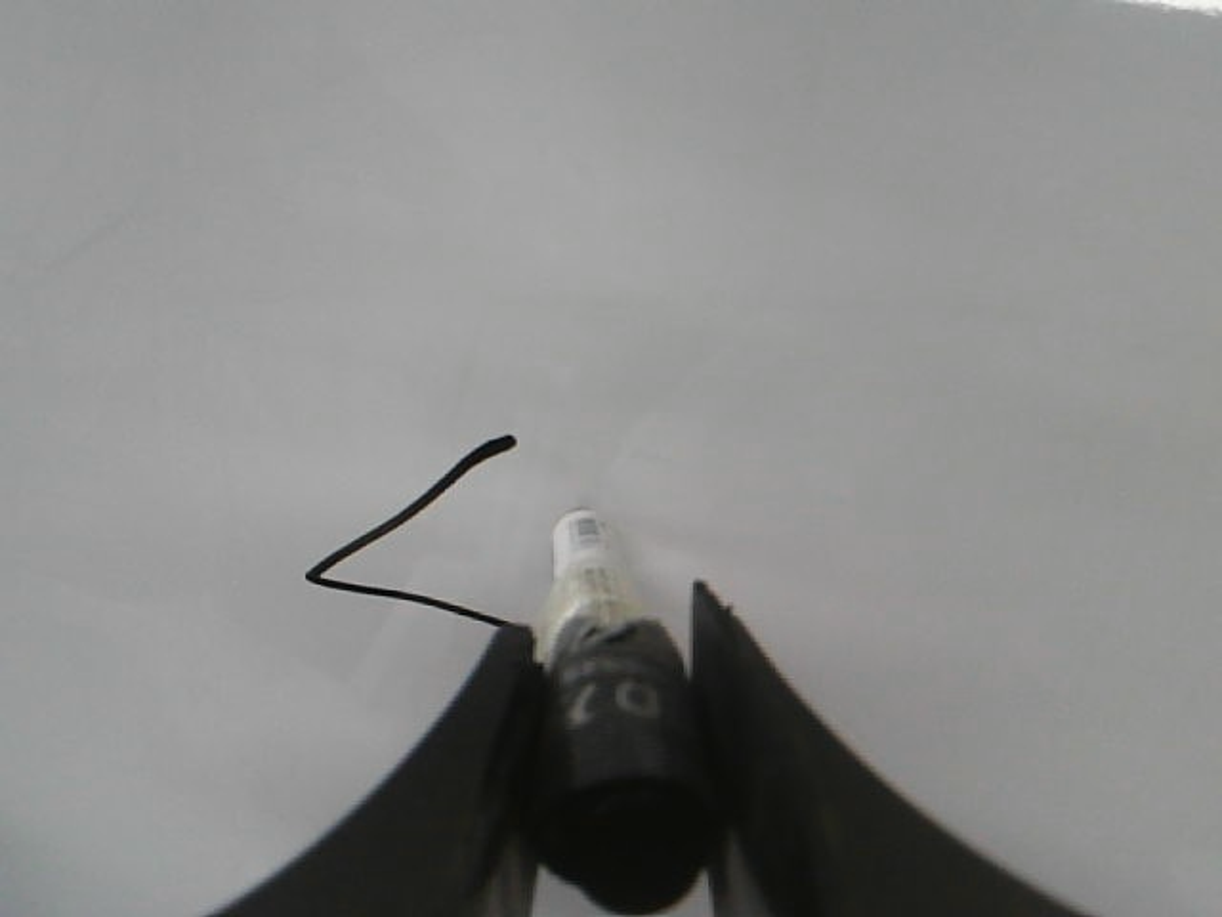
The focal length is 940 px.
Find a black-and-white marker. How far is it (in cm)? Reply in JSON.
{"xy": [608, 734], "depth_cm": 9.2}
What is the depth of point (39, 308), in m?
0.260
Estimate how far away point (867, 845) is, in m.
0.070
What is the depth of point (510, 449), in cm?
23.4
